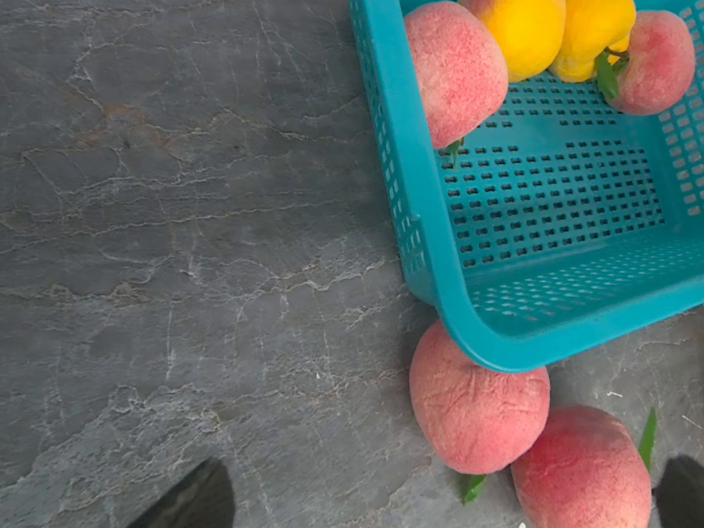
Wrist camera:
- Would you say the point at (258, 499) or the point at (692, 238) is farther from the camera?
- Probably the point at (692, 238).
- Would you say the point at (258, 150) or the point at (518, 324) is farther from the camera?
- Probably the point at (258, 150).
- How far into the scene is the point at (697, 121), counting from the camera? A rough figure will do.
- Its depth is about 34 cm.
